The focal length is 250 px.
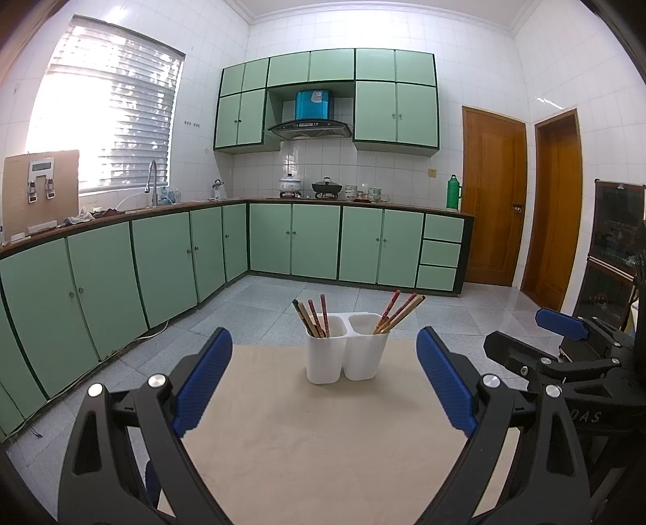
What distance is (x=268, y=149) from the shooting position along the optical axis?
2569 millimetres

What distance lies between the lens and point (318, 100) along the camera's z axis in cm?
214.9

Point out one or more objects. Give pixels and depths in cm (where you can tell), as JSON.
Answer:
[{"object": "green flask", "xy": [453, 192], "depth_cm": 205.0}, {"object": "tap", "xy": [152, 178]}, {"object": "beige table", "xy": [307, 452], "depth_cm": 28.9}, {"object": "range hood", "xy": [310, 128], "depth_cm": 211.1}, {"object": "white two-compartment utensil holder", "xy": [344, 351], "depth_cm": 43.2}]

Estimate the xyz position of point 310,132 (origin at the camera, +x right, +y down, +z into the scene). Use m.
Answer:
(-0.149, -1.345, 2.265)

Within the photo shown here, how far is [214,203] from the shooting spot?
1797 millimetres

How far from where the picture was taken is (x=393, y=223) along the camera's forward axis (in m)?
2.086

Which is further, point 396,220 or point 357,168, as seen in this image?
point 357,168

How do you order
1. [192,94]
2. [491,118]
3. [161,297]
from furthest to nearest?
[491,118]
[192,94]
[161,297]

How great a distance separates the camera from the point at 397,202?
254.0 centimetres

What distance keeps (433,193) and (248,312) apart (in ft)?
7.137

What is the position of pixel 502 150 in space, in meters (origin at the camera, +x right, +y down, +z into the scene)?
(2.024, -1.305, 2.070)

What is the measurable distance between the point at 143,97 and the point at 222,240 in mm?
1501

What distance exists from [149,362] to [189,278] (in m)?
0.700

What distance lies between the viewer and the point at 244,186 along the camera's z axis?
2.875 m

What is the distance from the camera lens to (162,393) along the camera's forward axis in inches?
2.63

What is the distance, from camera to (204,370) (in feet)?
0.293

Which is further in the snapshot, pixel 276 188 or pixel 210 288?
pixel 276 188

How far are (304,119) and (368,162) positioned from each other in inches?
33.10
